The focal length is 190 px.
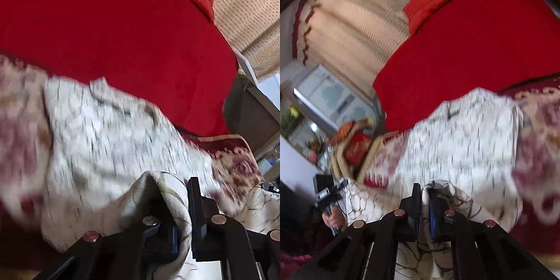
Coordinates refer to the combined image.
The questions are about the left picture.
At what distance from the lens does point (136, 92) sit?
2.095 ft

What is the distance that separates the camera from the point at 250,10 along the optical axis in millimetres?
856

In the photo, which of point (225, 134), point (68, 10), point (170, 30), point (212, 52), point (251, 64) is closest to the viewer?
point (68, 10)

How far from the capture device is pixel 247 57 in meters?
1.131

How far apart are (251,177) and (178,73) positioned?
1.912 ft

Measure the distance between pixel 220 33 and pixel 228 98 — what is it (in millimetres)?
525

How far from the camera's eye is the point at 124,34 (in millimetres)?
562

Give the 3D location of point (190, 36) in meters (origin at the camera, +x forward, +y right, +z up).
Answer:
(0.684, 0.191, 0.432)

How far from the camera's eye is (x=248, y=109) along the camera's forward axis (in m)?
1.132

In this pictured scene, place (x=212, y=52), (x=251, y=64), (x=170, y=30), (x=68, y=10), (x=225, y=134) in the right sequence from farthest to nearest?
1. (x=251, y=64)
2. (x=225, y=134)
3. (x=212, y=52)
4. (x=170, y=30)
5. (x=68, y=10)

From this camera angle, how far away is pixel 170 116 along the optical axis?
2.439 feet

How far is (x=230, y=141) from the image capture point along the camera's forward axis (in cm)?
90.8

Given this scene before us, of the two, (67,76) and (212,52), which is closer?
(67,76)

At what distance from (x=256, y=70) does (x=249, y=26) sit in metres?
0.451

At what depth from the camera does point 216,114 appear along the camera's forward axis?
3.072 ft

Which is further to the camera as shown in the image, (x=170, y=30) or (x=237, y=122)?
(x=237, y=122)

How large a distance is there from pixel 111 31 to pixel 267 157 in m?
1.256

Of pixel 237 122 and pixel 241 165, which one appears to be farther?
pixel 237 122

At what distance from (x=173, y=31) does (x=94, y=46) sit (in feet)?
1.055

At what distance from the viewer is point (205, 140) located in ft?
2.951

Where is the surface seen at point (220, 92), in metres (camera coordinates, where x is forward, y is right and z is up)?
(0.903, 0.414, 0.252)

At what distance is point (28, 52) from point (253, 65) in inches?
58.88

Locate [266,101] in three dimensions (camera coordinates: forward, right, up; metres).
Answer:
(1.030, 0.827, 0.256)
